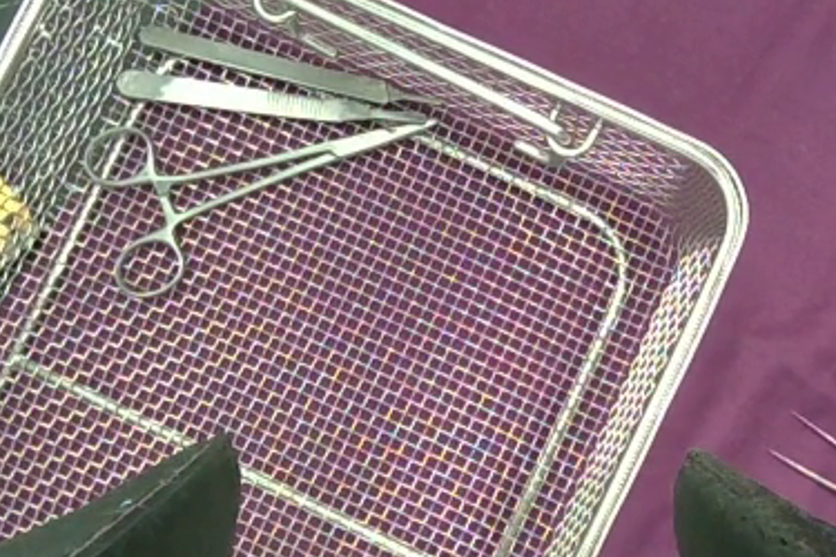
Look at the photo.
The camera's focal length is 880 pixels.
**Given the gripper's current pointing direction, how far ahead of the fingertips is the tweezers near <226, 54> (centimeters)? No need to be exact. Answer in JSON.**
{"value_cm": 24}

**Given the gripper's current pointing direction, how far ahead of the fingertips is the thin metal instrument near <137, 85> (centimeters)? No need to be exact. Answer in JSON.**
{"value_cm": 23}

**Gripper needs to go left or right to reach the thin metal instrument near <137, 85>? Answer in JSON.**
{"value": "left"}

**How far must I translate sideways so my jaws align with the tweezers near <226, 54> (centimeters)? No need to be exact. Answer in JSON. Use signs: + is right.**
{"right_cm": -9}

